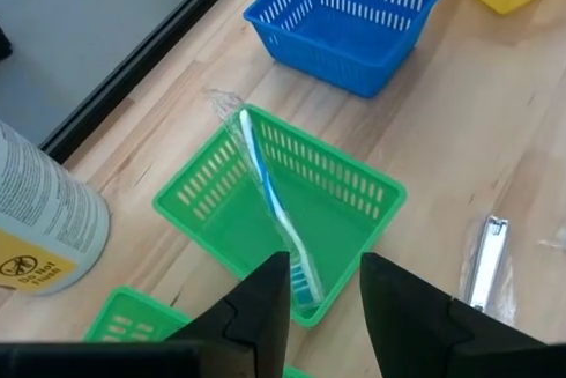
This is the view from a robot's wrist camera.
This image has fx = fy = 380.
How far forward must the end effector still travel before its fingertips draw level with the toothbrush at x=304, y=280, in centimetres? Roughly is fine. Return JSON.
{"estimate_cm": 14}
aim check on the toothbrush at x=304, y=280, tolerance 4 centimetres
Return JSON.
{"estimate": false}
